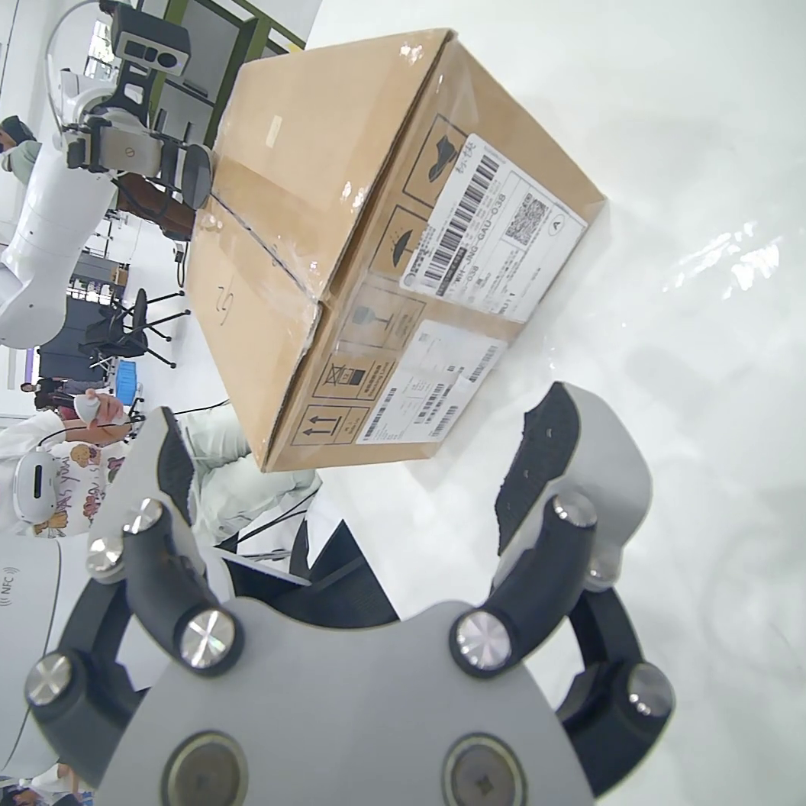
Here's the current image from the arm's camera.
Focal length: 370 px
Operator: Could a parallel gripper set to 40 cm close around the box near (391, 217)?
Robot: yes
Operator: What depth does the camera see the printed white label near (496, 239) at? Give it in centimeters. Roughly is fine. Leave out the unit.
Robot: 20
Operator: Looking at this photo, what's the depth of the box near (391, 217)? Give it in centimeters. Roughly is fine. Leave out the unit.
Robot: 17
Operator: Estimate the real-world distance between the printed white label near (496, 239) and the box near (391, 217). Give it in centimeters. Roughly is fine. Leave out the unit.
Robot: 7
